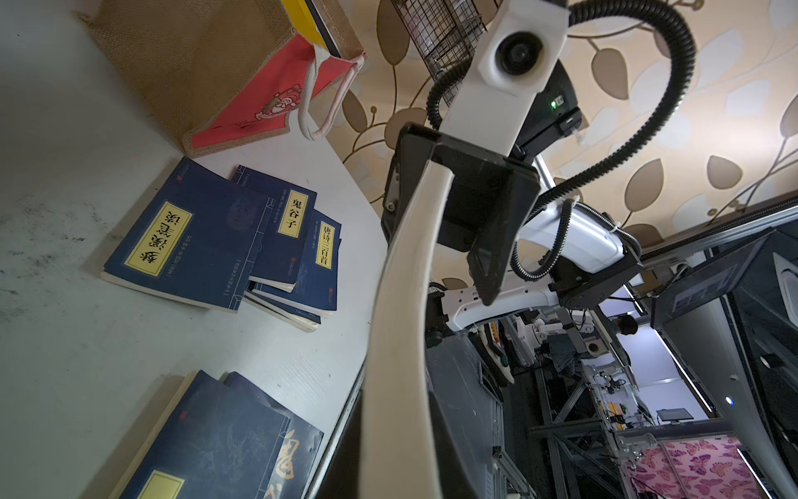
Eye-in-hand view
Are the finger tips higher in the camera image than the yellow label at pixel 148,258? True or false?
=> False
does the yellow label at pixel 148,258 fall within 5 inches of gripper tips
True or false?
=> False
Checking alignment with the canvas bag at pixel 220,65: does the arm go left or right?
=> Left
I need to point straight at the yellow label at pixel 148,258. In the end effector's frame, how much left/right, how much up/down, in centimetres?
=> Left by 27.1 centimetres and down by 5.7 centimetres
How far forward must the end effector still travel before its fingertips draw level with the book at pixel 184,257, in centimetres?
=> 22.5 centimetres
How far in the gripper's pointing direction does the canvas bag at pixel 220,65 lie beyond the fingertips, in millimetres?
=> 338 millimetres
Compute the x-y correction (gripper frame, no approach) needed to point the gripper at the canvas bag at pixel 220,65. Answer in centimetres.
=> Left by 21.8 centimetres and up by 12.2 centimetres
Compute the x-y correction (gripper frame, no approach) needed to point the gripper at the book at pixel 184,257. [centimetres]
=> Left by 25.1 centimetres and down by 6.8 centimetres
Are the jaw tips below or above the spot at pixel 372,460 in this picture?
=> Above
